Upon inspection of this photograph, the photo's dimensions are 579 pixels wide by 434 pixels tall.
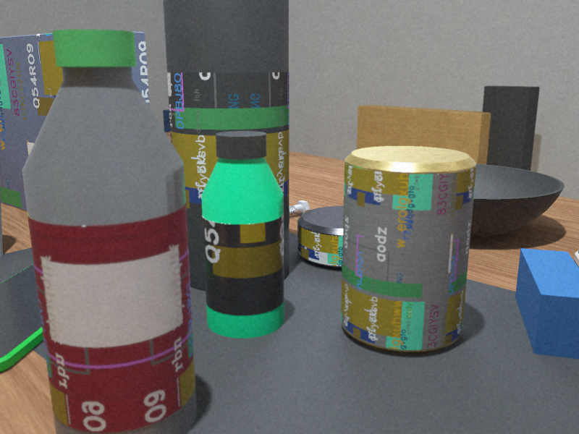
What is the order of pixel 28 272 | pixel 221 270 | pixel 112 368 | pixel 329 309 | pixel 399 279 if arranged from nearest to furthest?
pixel 112 368 → pixel 399 279 → pixel 221 270 → pixel 329 309 → pixel 28 272

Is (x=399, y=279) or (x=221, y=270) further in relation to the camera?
(x=221, y=270)

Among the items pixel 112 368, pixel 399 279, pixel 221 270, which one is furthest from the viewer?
pixel 221 270

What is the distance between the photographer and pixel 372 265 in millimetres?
307

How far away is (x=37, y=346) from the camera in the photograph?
0.33 m

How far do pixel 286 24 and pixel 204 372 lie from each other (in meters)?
0.24

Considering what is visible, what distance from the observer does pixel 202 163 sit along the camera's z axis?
1.254ft

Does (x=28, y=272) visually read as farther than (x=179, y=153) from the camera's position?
Yes

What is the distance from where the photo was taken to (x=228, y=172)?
320mm

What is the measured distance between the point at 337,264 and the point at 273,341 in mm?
127

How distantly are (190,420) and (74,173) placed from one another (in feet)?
0.41

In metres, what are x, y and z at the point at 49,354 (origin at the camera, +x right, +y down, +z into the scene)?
(-0.098, 0.056, 0.227)

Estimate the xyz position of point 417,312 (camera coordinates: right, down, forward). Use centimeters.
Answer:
(7.0, 5.2, 30.6)

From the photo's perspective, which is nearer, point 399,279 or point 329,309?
point 399,279

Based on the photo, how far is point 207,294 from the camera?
1.129 ft

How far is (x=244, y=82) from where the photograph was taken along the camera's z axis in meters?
0.37

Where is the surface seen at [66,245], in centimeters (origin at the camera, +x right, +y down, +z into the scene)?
(-8.3, 1.1, 20.6)

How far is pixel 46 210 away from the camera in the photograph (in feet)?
0.67

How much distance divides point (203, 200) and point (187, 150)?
71 mm

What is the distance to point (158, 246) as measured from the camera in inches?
8.56

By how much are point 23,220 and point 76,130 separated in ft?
1.47

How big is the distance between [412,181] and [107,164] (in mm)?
155

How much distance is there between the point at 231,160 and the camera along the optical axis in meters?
0.32
